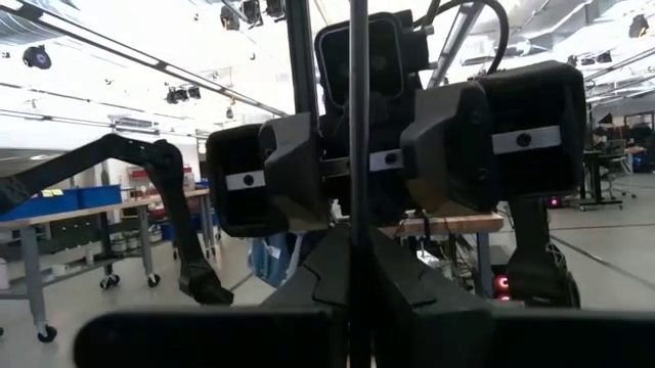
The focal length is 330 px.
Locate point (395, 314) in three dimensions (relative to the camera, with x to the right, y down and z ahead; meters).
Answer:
(0.014, 0.027, 0.068)

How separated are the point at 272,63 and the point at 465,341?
5.403m

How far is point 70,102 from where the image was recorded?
4584mm

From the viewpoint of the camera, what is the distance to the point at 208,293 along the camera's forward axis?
64.9 cm

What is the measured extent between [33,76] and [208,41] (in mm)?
2342

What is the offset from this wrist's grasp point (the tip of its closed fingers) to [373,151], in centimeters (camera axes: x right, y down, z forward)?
(1.4, -3.4, 6.5)

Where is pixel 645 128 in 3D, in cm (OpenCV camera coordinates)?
(495.0, -82.1, 511.4)

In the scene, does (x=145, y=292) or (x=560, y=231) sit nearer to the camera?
(x=145, y=292)

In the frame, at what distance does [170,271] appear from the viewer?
3828mm

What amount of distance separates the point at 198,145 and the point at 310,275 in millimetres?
6076

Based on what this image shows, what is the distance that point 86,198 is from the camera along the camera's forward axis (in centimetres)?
296.2

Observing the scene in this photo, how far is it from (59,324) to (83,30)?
2625 millimetres

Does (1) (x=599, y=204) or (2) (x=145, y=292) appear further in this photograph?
(1) (x=599, y=204)

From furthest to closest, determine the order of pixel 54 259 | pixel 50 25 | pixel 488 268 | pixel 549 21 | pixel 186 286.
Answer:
pixel 549 21 > pixel 54 259 > pixel 50 25 > pixel 488 268 > pixel 186 286

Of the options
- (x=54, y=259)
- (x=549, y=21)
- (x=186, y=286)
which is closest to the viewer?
(x=186, y=286)

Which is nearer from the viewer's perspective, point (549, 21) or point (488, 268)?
point (488, 268)

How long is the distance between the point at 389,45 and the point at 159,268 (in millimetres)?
4417

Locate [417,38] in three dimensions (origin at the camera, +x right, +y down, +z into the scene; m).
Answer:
(0.050, -0.079, 0.182)

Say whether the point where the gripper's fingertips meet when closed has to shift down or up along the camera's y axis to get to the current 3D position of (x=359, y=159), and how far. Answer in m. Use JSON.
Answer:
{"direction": "up", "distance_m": 0.025}

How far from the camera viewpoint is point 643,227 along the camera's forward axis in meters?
3.820

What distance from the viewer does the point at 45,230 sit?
3070 millimetres

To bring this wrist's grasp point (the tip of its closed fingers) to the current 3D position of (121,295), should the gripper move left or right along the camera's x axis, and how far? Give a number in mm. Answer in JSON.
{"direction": "left", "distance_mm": 2034}

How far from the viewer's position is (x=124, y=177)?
4164 millimetres

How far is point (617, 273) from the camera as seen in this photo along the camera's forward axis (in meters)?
2.768

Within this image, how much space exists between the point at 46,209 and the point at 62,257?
0.787 m

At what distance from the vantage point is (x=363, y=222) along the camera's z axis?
3.77 inches

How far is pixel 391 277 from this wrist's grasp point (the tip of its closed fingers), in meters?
0.039
